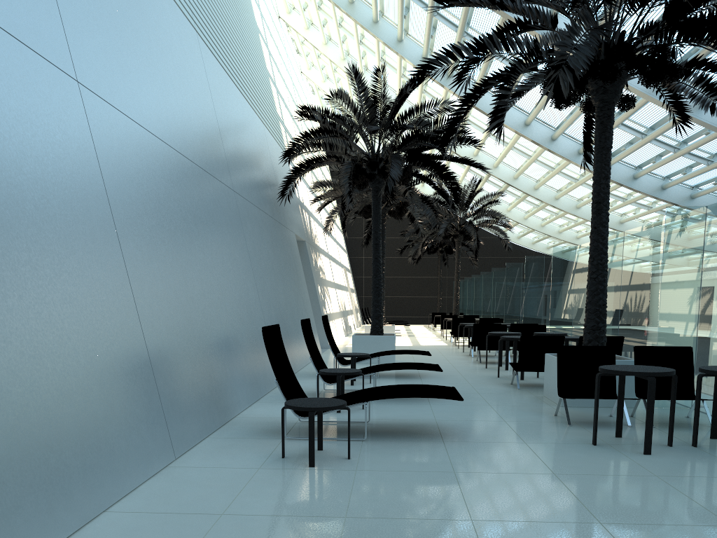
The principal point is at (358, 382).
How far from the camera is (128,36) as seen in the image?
653 cm

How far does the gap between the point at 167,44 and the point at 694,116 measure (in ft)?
37.2

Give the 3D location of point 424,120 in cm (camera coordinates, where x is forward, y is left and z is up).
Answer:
(1228, -133, 527)

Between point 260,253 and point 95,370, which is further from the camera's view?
point 260,253

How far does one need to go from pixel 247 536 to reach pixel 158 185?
4386mm

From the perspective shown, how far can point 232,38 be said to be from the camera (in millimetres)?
12905

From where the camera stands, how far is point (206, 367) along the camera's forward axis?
679 cm

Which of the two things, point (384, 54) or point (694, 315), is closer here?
point (694, 315)

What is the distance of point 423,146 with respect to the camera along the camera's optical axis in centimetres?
1395

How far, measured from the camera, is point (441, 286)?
3549cm

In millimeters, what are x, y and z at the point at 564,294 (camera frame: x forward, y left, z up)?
(13626, -4603, 1965)

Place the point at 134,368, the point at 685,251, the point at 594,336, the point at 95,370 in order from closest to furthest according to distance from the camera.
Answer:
the point at 95,370
the point at 134,368
the point at 685,251
the point at 594,336

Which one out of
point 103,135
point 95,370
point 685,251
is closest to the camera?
point 95,370

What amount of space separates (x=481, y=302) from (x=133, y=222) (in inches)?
812

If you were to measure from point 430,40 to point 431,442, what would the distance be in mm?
15933

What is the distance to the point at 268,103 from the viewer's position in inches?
647

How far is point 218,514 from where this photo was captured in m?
4.06

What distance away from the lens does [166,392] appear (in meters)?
5.54

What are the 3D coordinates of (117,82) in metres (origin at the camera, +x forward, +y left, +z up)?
(5.96, 2.35, 2.93)

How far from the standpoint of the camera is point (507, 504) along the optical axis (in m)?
4.29

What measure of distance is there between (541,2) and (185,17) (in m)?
5.24

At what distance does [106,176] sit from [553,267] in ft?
34.7

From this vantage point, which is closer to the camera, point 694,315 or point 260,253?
point 694,315
